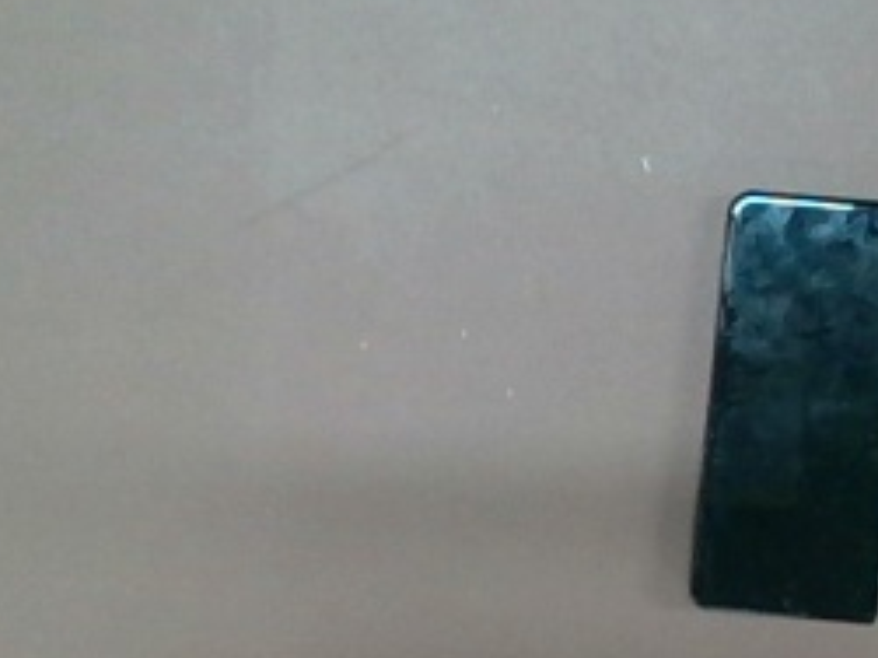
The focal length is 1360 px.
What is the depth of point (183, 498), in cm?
52.2
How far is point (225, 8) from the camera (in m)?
0.486
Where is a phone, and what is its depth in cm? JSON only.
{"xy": [816, 271], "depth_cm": 49.4}
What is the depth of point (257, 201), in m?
0.500
